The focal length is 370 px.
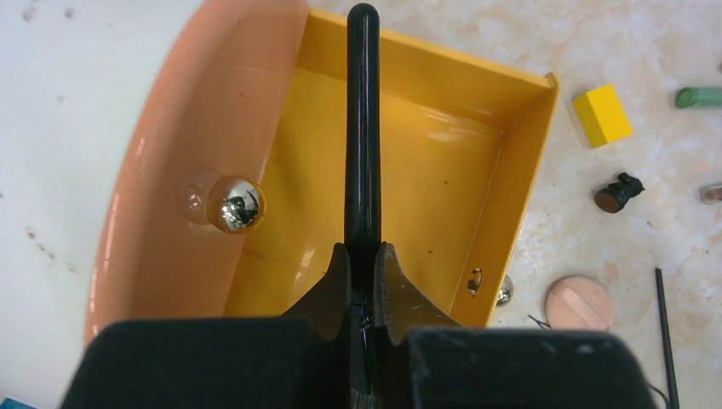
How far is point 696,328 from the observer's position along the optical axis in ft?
1.081

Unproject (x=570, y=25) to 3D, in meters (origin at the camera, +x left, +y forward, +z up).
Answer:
(-0.198, 0.355, 0.174)

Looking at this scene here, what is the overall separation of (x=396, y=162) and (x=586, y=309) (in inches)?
8.80

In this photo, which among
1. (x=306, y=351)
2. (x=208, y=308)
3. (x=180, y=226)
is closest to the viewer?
(x=306, y=351)

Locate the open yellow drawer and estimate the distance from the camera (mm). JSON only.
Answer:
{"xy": [512, 170], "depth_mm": 213}

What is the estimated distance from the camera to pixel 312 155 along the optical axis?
256mm

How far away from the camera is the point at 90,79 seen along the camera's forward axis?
0.104 meters

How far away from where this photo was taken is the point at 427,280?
0.247 meters

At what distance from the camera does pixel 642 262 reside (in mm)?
336

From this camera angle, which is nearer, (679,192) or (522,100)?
(522,100)

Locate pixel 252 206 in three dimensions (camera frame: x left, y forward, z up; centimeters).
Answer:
(4.4, 14.2, -0.1)

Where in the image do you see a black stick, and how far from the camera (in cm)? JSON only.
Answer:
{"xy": [362, 129], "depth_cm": 13.2}

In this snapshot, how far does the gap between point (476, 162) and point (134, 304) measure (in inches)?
8.28

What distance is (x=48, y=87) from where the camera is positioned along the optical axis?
0.104m

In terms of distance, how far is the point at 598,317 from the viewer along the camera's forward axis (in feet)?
1.059

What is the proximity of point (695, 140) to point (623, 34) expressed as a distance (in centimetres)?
12.0

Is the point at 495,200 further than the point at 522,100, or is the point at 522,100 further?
the point at 495,200

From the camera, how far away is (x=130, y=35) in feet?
0.347

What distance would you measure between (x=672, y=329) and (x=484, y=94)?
0.299m
